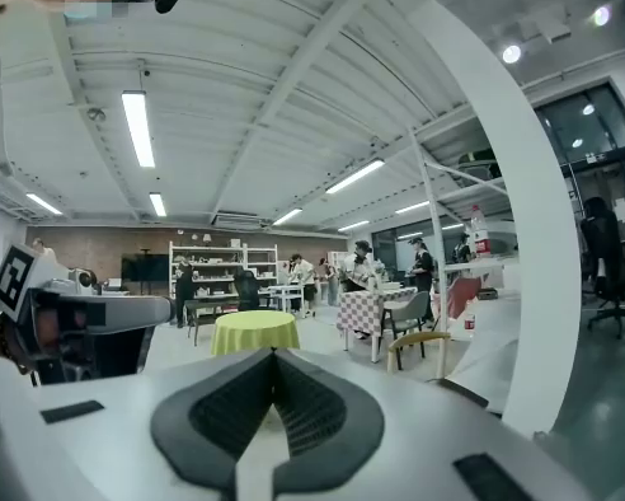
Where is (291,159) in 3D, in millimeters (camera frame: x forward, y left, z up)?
(2920, 303, 1467)

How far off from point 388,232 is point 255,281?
13.648 feet

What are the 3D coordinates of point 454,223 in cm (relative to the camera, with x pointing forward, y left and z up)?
(454.8, -369.1, 71.1)

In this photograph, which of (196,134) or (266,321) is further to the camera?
(196,134)

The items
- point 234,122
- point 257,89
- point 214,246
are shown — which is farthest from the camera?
point 214,246

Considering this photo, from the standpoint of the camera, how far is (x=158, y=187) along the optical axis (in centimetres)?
283.8

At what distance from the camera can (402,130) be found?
2382 millimetres

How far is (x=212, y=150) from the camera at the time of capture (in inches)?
92.04

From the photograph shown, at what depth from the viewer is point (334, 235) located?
622.0cm

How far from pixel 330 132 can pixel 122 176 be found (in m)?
3.465

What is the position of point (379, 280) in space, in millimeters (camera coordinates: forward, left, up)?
(2156, -762, -332)

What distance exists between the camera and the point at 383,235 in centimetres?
578.0

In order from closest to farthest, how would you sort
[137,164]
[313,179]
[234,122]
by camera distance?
1. [234,122]
2. [137,164]
3. [313,179]

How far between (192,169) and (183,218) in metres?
2.248

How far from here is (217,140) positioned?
2169 millimetres

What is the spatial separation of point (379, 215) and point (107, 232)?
24.608ft

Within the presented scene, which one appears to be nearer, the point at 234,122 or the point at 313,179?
the point at 234,122

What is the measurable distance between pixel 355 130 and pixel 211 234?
424.0cm

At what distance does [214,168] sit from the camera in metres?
2.763

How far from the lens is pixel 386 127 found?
234.4 cm

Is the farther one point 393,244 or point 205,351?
point 393,244

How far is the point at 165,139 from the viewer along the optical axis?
1839 millimetres

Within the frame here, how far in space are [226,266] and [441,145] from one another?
16.237 ft
